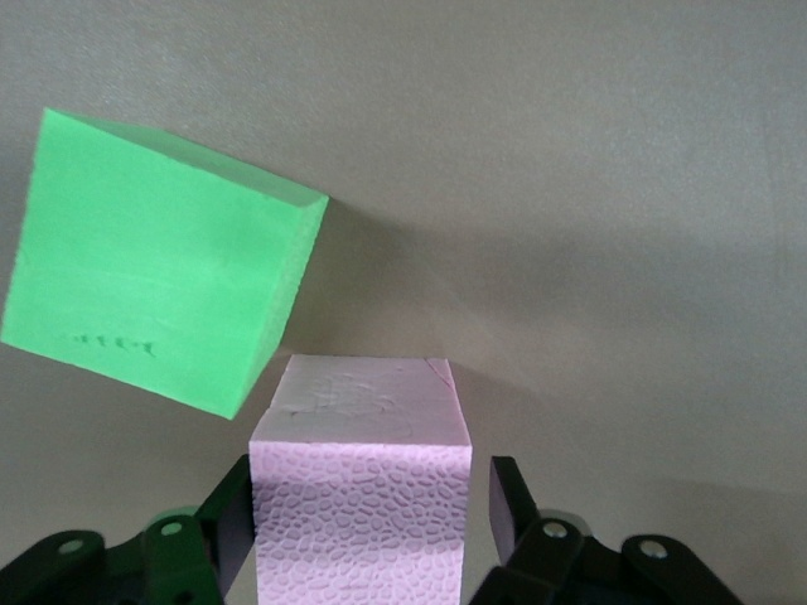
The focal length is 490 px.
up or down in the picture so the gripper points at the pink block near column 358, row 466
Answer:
up
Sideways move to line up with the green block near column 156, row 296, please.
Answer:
left: 5.1 cm
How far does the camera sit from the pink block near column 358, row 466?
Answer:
about 12.6 cm
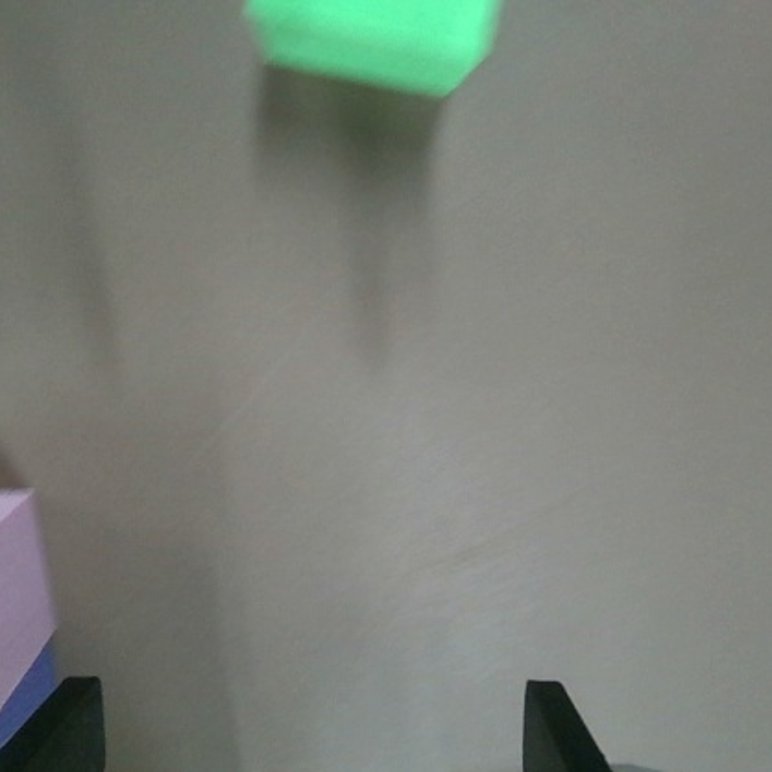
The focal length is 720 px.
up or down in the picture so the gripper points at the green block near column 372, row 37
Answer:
up
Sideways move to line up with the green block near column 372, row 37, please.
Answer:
right: 1.4 cm
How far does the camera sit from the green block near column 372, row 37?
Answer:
about 17.8 cm
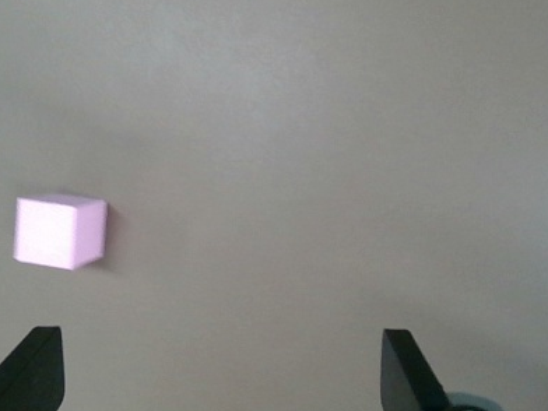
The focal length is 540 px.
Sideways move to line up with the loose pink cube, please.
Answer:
left: 17.8 cm
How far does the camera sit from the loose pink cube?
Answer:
about 51.2 cm
